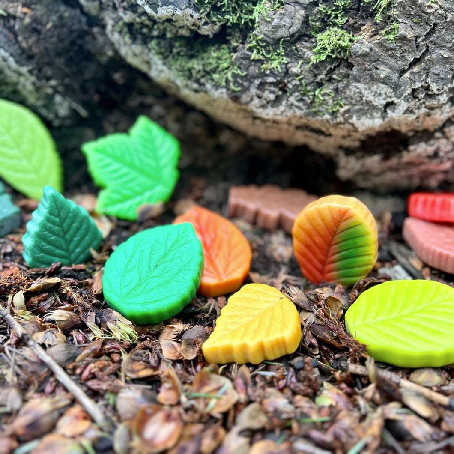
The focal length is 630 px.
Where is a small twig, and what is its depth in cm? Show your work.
Location: (403, 258)
Edges: (390, 240), (419, 279)
Apparent size = √((419 − 390)² + (279 − 240)²) = 49 px
Actual size ≈ 3.2 cm
Depth = focal length × actual size ÷ apparent size = 630 × 3.2 ÷ 49 = 41.1 cm
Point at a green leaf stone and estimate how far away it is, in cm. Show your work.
Location: (134, 168)
Edges: (97, 210), (166, 131)
Apparent size = √((166 − 97)² + (210 − 131)²) = 105 px
Actual size ≈ 7.3 cm
Depth = focal length × actual size ÷ apparent size = 630 × 7.3 ÷ 105 = 43.8 cm
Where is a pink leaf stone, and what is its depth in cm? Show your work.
Location: (268, 205)
Edges: (228, 202), (317, 198)
Apparent size = √((317 − 228)² + (202 − 198)²) = 89 px
Actual size ≈ 6.4 cm
Depth = focal length × actual size ÷ apparent size = 630 × 6.4 ÷ 89 = 45.3 cm
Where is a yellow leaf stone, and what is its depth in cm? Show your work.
Location: (255, 327)
Edges: (204, 353), (294, 306)
Apparent size = √((294 − 204)² + (353 − 306)²) = 102 px
Actual size ≈ 5.4 cm
Depth = focal length × actual size ÷ apparent size = 630 × 5.4 ÷ 102 = 33.4 cm
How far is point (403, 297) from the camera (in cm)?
34.9
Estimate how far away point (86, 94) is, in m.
0.46
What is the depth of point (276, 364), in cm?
33.2
